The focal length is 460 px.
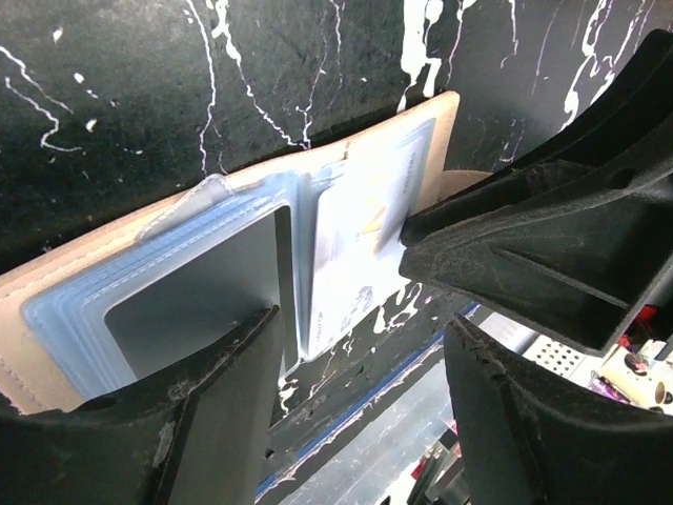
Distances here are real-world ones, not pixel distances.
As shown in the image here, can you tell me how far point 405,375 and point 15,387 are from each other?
27.6cm

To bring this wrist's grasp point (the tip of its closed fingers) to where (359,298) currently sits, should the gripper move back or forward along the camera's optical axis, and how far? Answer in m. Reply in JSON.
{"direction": "forward", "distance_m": 0.043}

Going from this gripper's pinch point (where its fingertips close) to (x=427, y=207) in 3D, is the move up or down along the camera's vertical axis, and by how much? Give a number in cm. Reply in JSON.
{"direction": "up", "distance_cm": 3.8}

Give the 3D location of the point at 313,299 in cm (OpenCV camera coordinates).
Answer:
(-0.8, 1.7, 16.4)

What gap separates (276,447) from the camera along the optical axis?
0.26m

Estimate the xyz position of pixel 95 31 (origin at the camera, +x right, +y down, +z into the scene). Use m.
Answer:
(-0.042, -0.039, 0.082)

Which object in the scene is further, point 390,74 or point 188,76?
point 390,74

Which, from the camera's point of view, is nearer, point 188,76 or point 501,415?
point 501,415

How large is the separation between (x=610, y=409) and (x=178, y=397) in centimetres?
6.6

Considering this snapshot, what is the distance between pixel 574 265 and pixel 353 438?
10.19 inches

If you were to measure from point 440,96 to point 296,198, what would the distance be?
71 millimetres

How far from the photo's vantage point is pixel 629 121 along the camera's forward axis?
0.15 metres

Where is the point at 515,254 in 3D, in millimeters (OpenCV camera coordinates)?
(63, 1, 155)

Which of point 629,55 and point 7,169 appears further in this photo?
point 629,55

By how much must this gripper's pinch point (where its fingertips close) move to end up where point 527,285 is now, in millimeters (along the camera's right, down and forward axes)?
(62, -7, 13)

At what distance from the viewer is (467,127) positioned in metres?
0.19

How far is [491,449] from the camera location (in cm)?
8.3

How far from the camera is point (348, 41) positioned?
121 millimetres

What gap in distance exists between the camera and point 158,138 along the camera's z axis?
0.334 ft

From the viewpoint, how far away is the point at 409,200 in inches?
7.06

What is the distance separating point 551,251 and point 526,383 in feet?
0.29

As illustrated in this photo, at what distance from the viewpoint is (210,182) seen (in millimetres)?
115

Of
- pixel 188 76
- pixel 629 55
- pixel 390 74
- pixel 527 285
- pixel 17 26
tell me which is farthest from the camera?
pixel 629 55

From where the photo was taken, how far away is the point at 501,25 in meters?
0.16

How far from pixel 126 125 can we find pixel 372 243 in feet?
0.33

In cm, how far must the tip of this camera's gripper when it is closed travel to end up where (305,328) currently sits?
3.2

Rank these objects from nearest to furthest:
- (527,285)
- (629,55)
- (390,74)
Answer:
1. (390,74)
2. (527,285)
3. (629,55)
